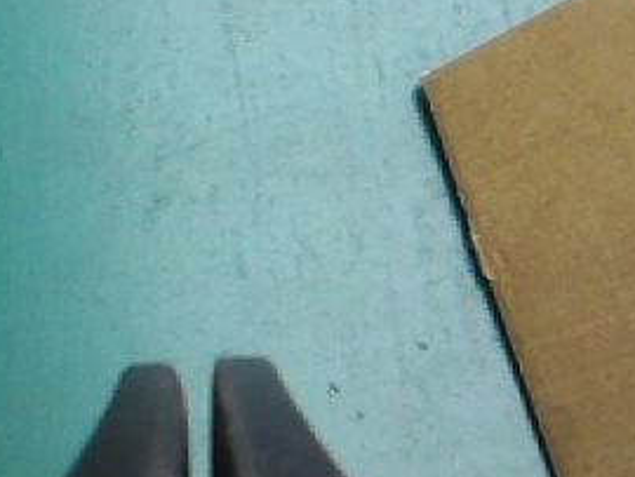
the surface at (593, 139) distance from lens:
342 mm
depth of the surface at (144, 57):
377 mm
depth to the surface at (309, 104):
379 mm
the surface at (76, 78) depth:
371 mm
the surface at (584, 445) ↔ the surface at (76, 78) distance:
189 mm
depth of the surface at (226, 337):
353 mm
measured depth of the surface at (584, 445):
345 mm
